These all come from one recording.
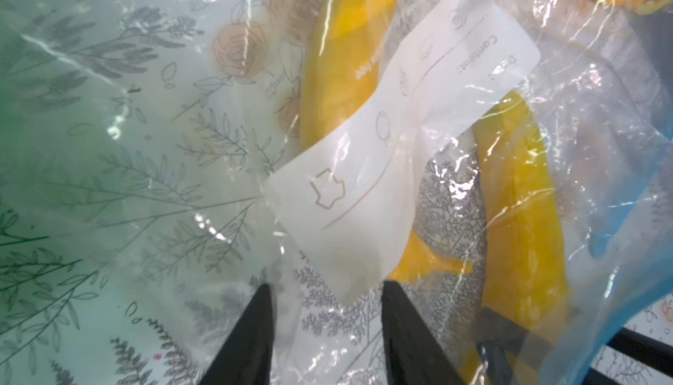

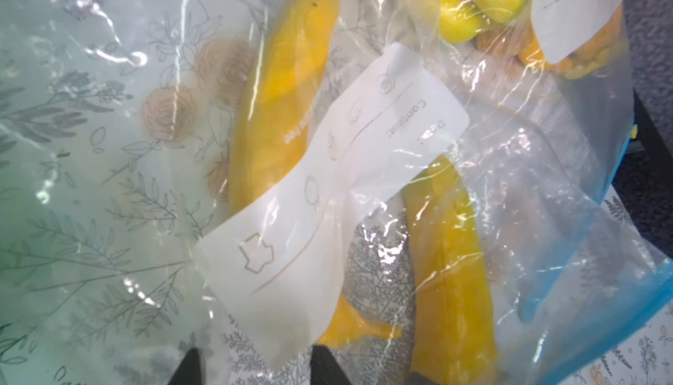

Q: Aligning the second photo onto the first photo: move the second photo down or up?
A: up
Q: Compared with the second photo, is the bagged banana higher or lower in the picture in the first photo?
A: higher
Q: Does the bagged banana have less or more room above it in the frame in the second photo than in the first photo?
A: more
